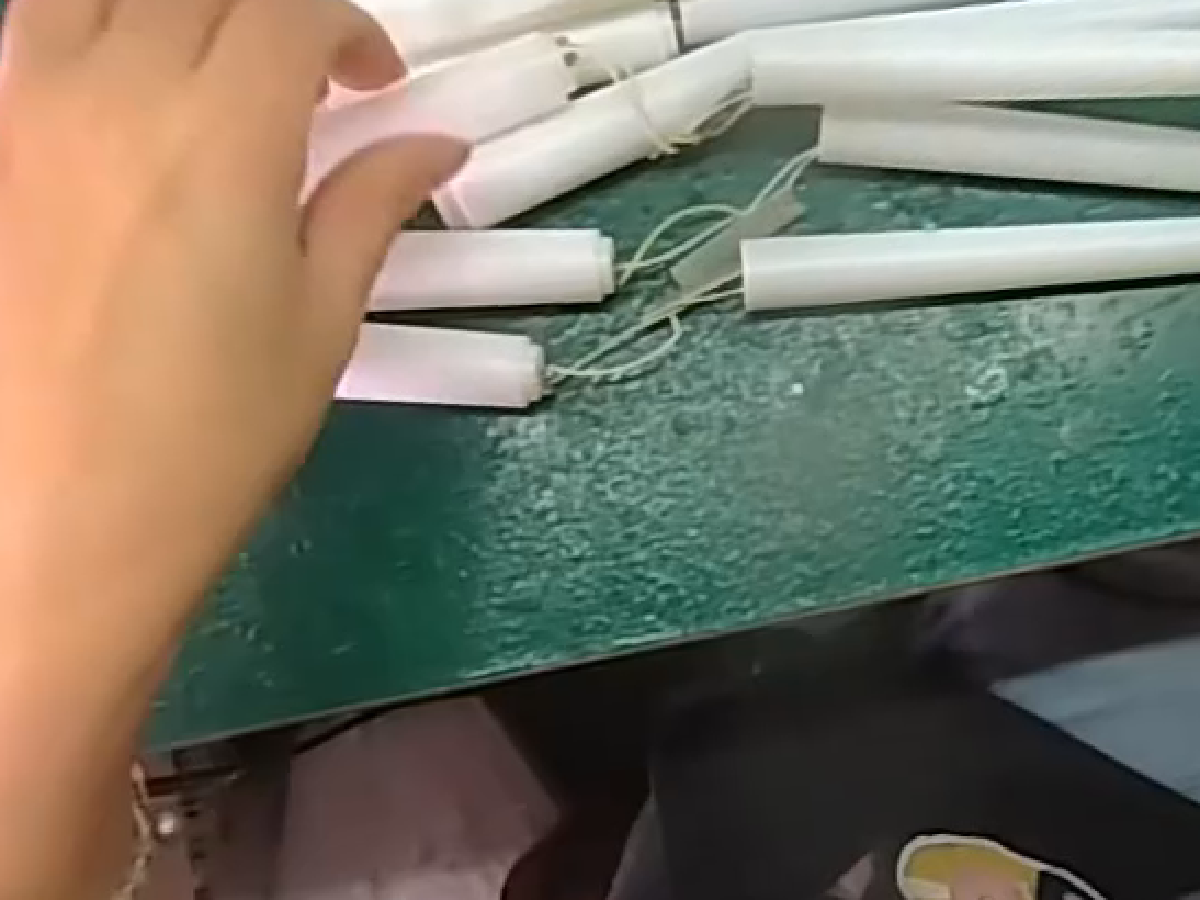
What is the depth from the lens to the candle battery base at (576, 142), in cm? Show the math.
Edges: (435, 206), (754, 73)
Real span across the line of sight ≈ 8.2 cm
Span in the image = √((754 − 435)² + (206 − 73)²) = 346 px
Focal length ≈ 1250 px
Distance from the camera = focal length × real span / span in the image = 1250 × 8.2 / 346 = 29.6 cm
